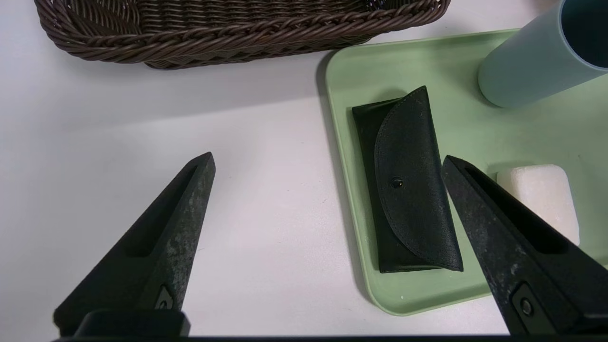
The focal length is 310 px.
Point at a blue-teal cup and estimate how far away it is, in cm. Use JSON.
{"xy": [552, 57], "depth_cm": 24.3}
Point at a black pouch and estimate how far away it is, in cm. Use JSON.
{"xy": [416, 240], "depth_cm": 26.8}
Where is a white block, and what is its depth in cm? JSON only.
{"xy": [537, 184], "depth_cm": 29.6}
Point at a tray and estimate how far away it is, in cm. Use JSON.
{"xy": [552, 132], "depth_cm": 33.8}
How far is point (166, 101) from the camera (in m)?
0.299
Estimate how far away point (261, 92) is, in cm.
31.0
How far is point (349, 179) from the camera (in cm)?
30.2
